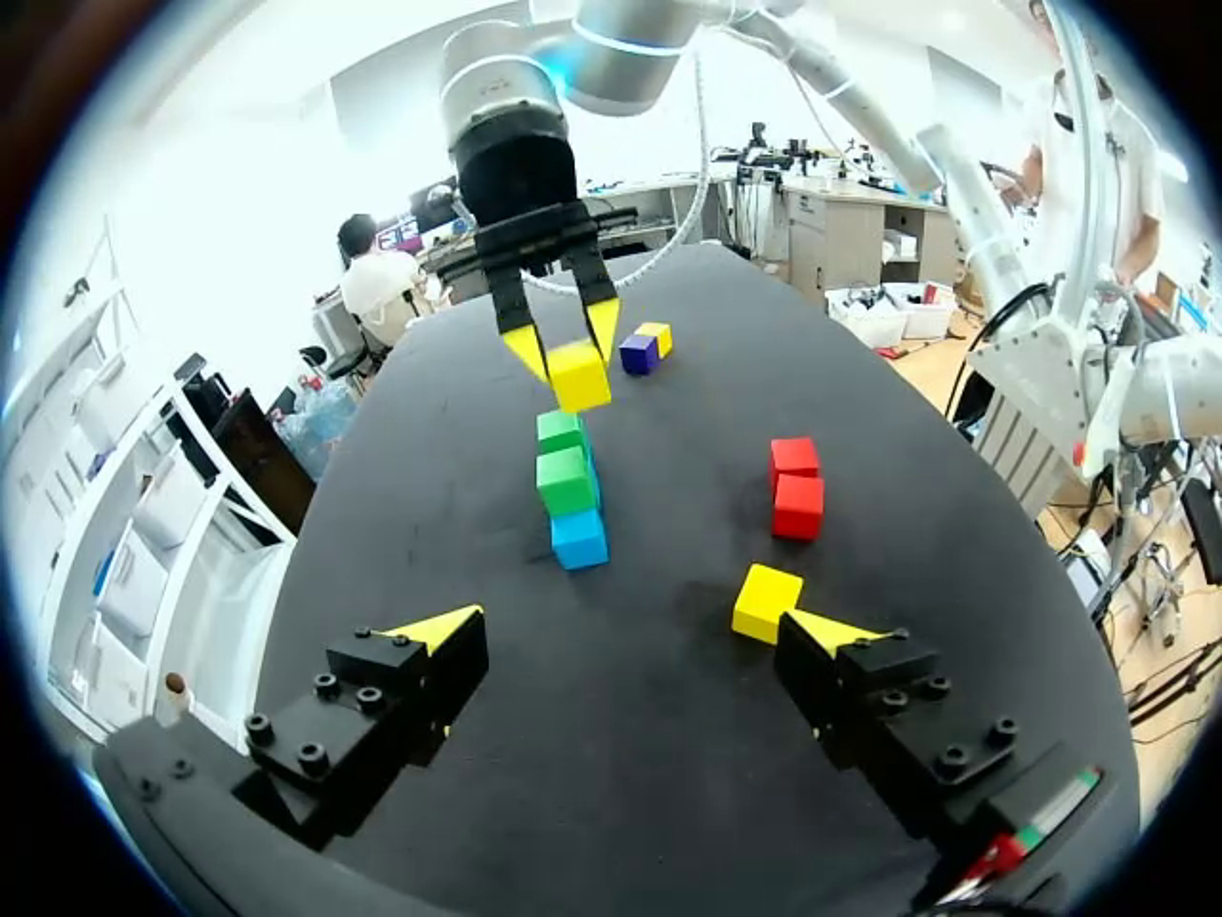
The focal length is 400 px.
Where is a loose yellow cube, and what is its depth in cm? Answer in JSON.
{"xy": [766, 602], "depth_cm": 19.4}
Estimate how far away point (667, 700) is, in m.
0.192
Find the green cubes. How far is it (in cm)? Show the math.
Position in the image: (564, 480)
Edges: (558, 449), (571, 512)
Span in the image = √((571 - 558)² + (512 - 449)²) = 64 px
True span ≈ 4.1 cm
Distance from the camera = focal length · true span / span in the image = 400 · 4.1 / 64 = 25.6 cm
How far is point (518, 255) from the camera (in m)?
0.226
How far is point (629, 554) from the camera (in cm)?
26.6
